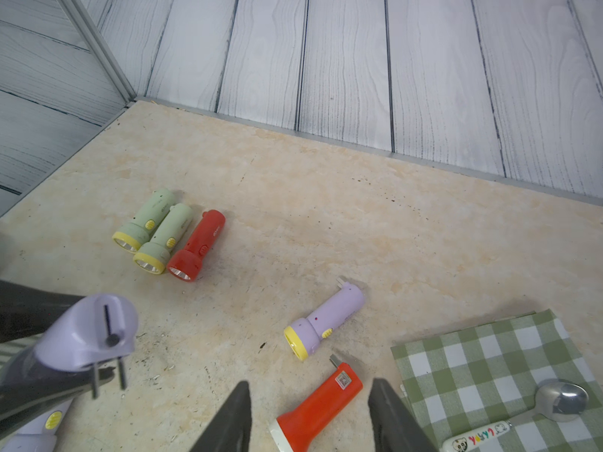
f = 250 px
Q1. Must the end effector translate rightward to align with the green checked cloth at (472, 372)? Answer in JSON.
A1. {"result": true}

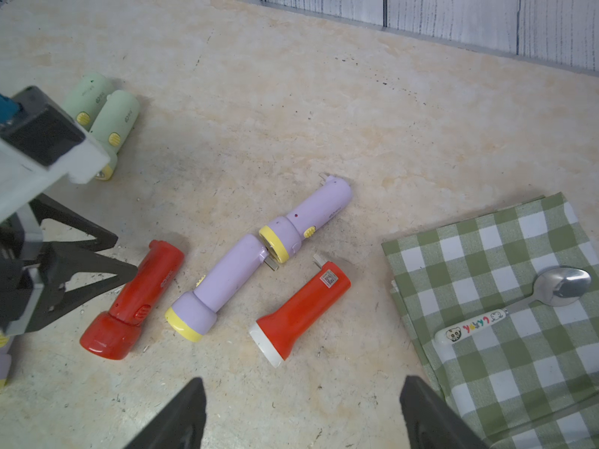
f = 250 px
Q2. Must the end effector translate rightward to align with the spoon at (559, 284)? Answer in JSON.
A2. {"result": true}

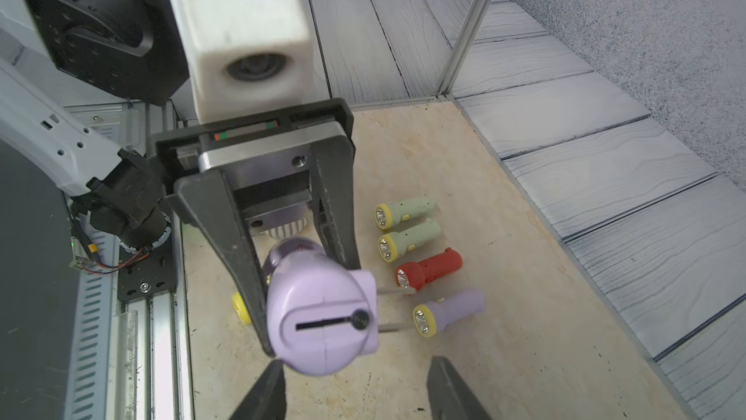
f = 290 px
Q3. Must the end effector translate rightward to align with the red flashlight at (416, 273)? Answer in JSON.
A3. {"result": true}

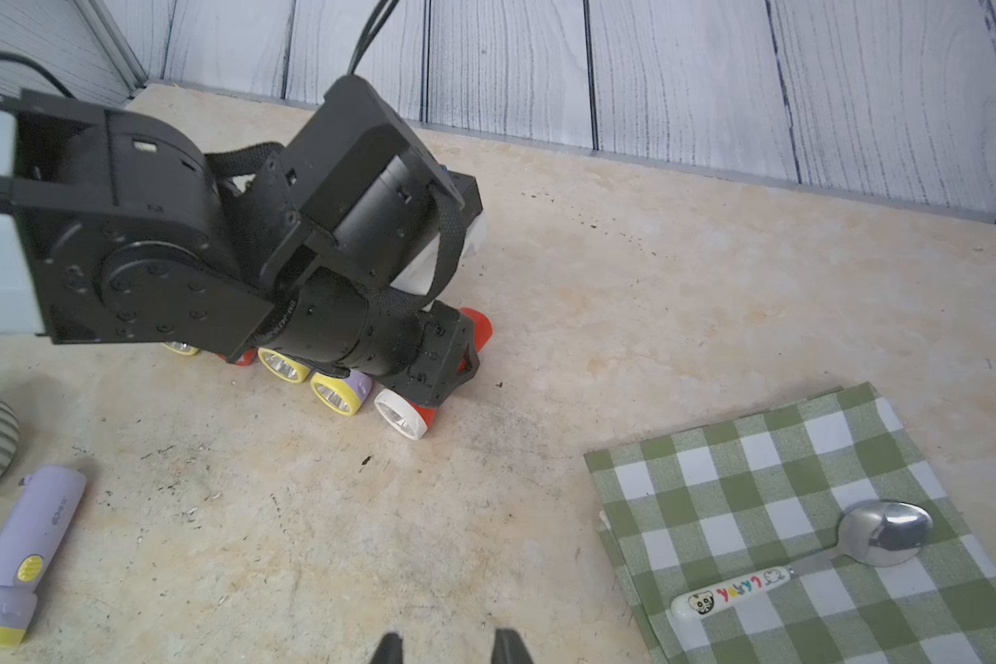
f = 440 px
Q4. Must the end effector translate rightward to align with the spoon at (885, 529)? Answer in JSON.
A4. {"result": true}

